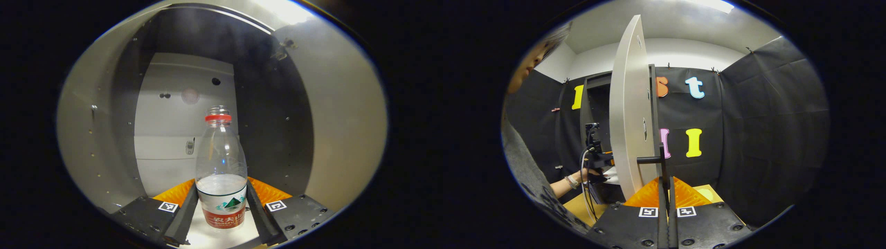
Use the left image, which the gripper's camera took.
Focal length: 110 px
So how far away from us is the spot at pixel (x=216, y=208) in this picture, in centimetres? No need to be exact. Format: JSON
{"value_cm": 9}
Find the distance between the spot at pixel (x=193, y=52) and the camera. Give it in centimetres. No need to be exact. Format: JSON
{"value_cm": 34}
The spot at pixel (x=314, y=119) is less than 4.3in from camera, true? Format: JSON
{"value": false}
